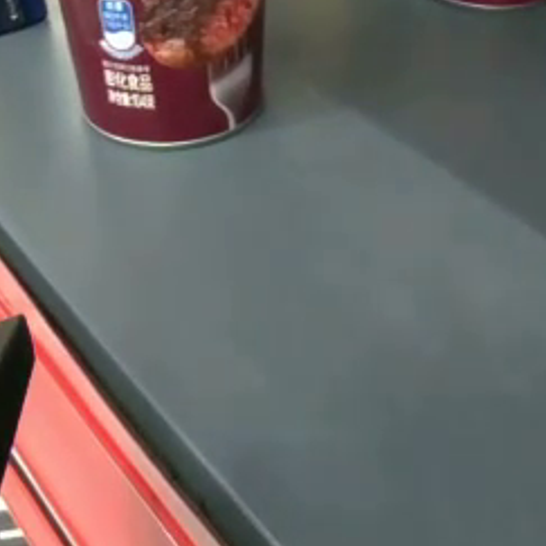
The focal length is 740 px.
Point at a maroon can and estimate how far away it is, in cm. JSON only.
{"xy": [162, 16], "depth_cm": 22.8}
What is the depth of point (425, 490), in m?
0.171
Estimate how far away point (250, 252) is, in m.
0.225
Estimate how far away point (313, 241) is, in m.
0.229
